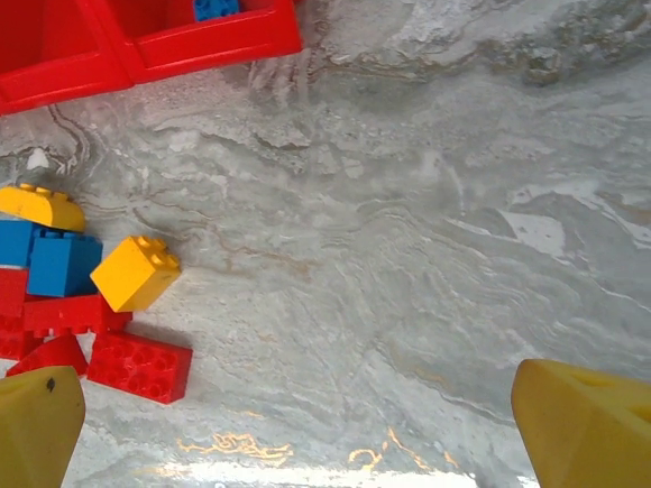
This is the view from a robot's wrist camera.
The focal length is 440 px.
the yellow lego seen at <138, 269> L-R distance from jaws:
left 9.7 cm
required lateral move for the blue brick seen at <63, 260>:
left
TCP advance needed to reach the blue brick seen at <63, 260>:
18.1 cm
fingers to the yellow lego seen at <138, 269> forward along the approach axis:
16.4 cm
